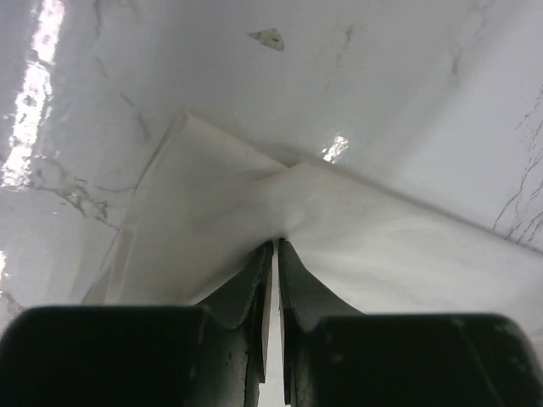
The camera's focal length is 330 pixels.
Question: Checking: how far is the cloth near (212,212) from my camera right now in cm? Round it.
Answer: 13

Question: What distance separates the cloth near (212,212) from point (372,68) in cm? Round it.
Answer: 8

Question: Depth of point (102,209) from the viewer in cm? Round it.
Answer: 11

